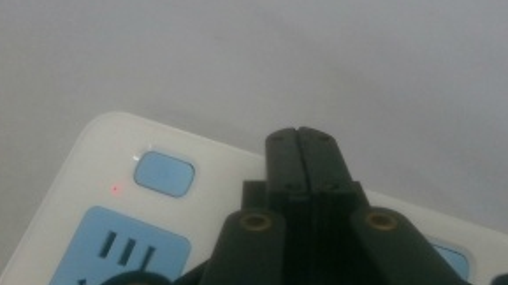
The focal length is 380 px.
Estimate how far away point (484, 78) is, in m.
0.168
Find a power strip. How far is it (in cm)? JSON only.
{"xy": [143, 197], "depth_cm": 11.7}
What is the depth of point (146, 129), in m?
0.126
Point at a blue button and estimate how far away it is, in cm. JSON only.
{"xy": [164, 173], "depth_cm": 12.0}
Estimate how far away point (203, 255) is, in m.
0.110
